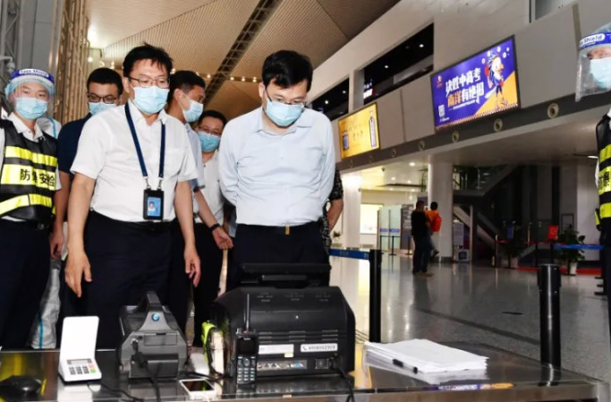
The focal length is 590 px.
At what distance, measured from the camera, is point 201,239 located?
3.13 m

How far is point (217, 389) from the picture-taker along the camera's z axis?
3.83 ft

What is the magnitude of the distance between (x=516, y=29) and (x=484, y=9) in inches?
44.9

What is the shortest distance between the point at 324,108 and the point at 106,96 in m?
16.5

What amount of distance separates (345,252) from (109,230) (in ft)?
6.85

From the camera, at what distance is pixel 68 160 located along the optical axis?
9.08 feet

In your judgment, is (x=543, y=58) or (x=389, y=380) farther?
(x=543, y=58)

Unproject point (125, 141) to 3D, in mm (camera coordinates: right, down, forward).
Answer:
(-619, -204, 1999)

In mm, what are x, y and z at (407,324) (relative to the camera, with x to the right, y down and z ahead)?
(847, 1026, 5008)

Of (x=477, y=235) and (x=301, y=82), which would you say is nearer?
(x=301, y=82)

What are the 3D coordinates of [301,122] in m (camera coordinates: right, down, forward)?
(-0.02, -0.30, 2.20)

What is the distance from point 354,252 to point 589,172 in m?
13.6

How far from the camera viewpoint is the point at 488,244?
59.2ft

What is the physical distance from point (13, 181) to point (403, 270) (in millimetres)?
10471

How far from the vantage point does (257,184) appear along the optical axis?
7.06 feet

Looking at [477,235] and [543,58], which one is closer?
[543,58]

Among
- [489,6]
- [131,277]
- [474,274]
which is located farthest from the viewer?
[474,274]

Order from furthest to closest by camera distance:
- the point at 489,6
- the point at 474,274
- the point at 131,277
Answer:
the point at 474,274 → the point at 489,6 → the point at 131,277

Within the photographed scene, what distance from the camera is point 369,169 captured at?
1543 centimetres

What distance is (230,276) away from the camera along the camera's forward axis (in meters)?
2.19

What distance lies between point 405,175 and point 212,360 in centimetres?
1662

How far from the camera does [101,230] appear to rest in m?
1.92

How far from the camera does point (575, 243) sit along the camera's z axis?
39.1 ft
